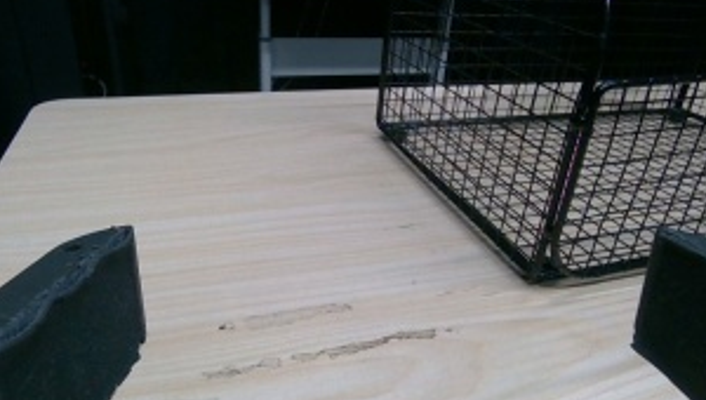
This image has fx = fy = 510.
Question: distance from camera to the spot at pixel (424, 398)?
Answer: 0.178 m.

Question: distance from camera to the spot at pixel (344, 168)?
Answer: 0.349 m.

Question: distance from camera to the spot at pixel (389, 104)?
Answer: 0.463 m.

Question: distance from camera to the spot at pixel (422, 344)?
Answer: 0.203 m.

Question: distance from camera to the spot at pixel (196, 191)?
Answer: 0.306 m.

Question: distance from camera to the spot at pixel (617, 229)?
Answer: 0.297 m.

